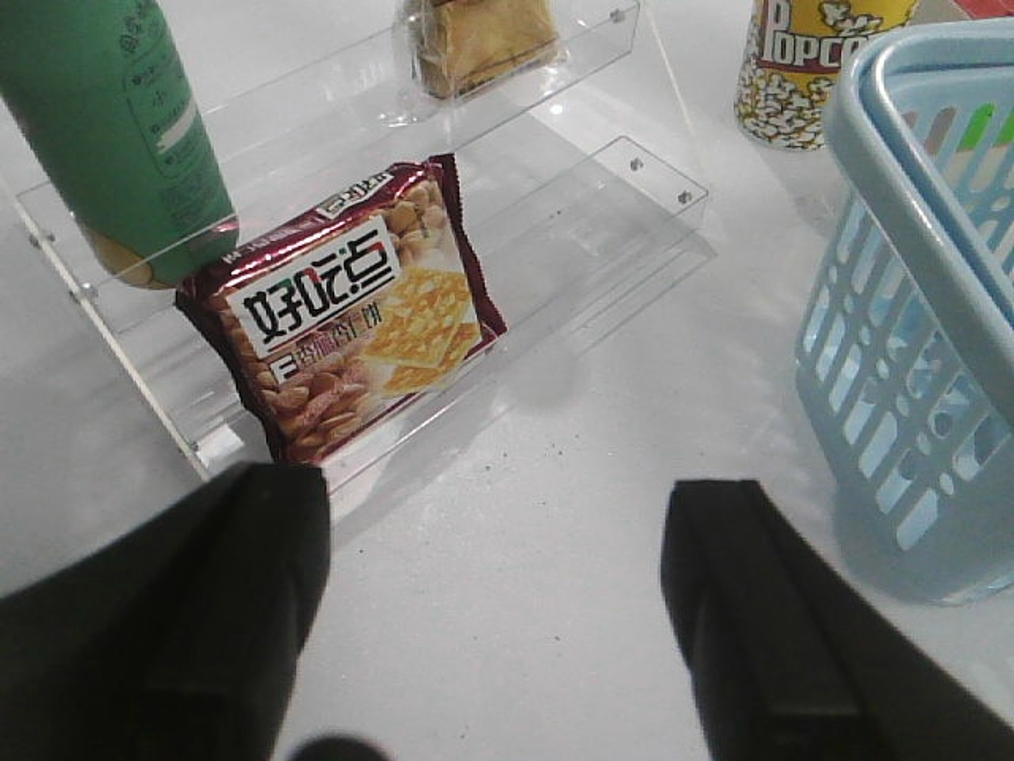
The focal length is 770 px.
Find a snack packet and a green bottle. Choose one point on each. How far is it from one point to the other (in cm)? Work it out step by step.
Snack packet: at (350, 309), depth ≈ 37.0 cm
Green bottle: at (92, 80), depth ≈ 27.7 cm
Offset across the image ≈ 10.5 cm
Depth offset = 37.0 − 27.7 = 9.3 cm
Straight-line distance = √(offset across the image² + depth offset²) = √(10.5² + 9.3²) = 14.0 cm
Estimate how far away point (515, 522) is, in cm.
40.1
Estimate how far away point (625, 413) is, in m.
0.441
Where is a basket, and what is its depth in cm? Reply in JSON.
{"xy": [907, 336], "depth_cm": 33.1}
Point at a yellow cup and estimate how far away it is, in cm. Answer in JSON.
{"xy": [800, 40], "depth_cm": 50.5}
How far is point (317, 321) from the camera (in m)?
0.360
